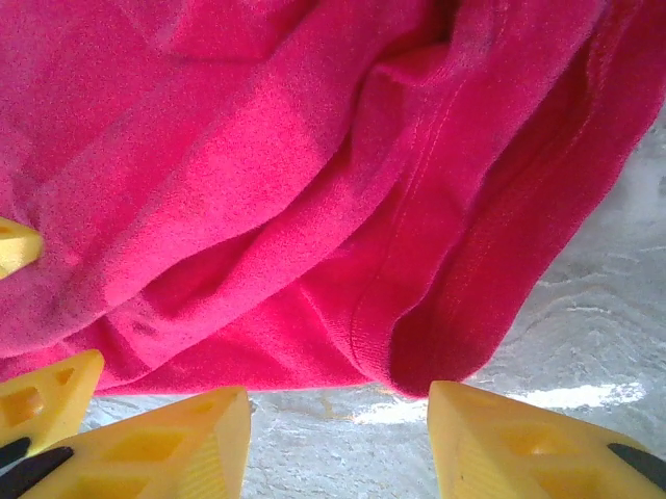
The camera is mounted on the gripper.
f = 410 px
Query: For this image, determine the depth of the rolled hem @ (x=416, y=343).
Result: 0.130 metres
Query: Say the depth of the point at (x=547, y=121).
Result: 0.113 metres
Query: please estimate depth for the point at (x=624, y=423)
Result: 0.125 metres
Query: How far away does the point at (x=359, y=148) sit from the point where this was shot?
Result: 0.118 metres
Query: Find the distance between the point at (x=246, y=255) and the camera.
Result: 0.142 metres
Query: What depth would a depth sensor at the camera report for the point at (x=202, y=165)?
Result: 0.123 metres
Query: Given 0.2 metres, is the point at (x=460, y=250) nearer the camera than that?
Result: yep
